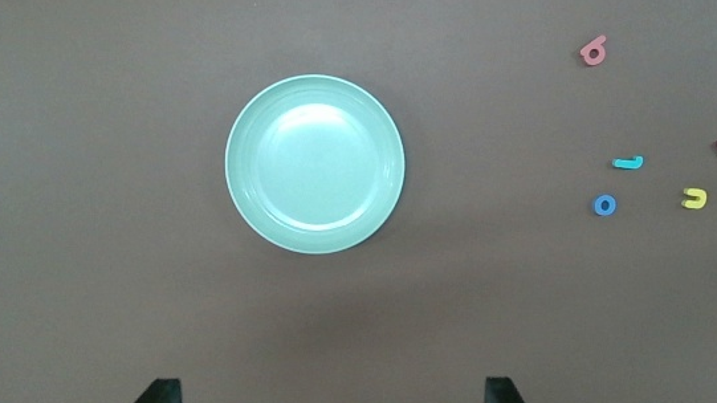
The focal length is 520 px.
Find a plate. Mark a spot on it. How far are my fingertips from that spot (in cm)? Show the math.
Where the fingertips would meet: pixel (335, 388), depth ≈ 16.4 cm
Plate: pixel (314, 155), depth ≈ 58.4 cm
Forward = object depth - fingertip depth = 58.4 - 16.4 = 42.0 cm
Right of the fingertips ≈ -4.9 cm
Down from the fingertips ≈ -10.6 cm
Distance = √(forward² + right² + down²) = √(42.0² + (-4.9)² + (-10.6)²) = 43.6 cm
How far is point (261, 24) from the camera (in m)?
0.568
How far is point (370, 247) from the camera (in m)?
0.603
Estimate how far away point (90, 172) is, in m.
0.586
